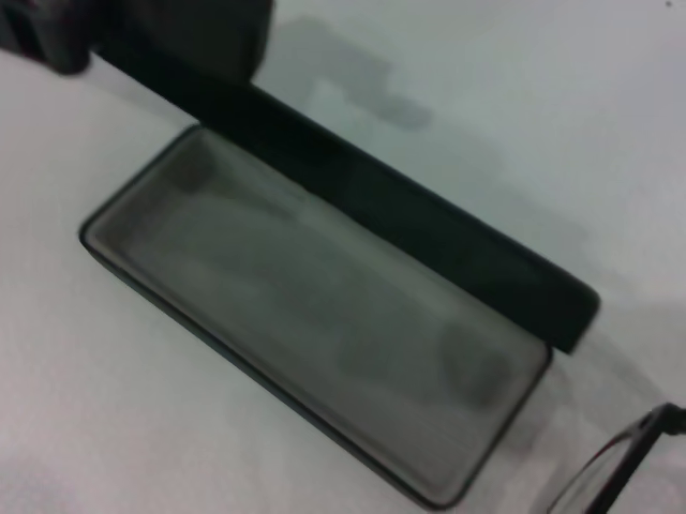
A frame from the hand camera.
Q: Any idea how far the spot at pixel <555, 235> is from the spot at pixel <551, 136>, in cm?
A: 4.4 centimetres
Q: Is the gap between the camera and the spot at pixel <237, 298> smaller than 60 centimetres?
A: Yes
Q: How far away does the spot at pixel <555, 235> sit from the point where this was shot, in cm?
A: 24.0 centimetres
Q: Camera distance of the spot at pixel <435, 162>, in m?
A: 0.254 metres
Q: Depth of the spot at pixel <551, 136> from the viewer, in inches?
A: 10.2 inches
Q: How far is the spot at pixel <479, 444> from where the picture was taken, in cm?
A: 20.6 centimetres
